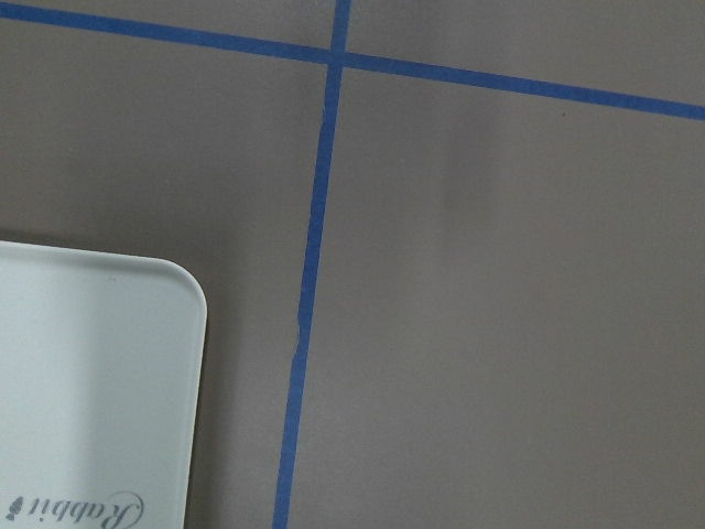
Operator: Estimate the camera's range to the point at (326, 255).
Robot: 35.0 centimetres.
Operator: Can you tell how far the point at (517, 88) is from the camera?
Robot: 35.6 centimetres.
Operator: camera to the point at (300, 513) distance pls
Robot: 35.5 centimetres.
Operator: Depth to the point at (421, 88), please.
Robot: 35.1 centimetres.
Operator: What depth does the camera see the point at (228, 93) at?
Robot: 34.2 centimetres.
Operator: Say the depth of the point at (609, 285).
Robot: 36.6 centimetres.
